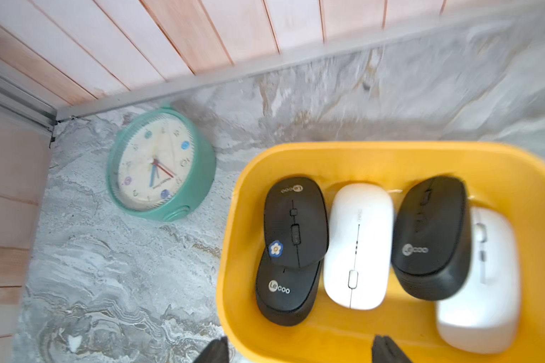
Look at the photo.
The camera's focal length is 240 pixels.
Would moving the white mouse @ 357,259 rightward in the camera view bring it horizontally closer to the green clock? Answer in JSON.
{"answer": "no"}
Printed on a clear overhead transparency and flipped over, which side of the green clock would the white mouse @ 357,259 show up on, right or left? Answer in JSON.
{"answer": "left"}
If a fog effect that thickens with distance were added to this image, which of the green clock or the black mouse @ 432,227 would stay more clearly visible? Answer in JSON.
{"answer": "the black mouse"}
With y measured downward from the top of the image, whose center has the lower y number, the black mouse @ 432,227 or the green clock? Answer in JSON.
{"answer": "the green clock"}
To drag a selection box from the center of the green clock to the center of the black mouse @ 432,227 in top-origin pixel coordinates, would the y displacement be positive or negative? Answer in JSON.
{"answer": "positive"}
